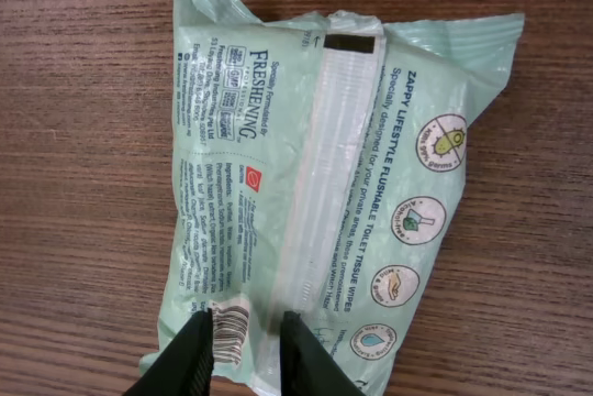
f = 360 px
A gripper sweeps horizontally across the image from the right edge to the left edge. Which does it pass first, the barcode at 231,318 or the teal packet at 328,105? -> the teal packet
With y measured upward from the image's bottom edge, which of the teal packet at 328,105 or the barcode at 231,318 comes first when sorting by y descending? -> the teal packet
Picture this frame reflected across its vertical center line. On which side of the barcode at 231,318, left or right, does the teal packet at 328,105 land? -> left
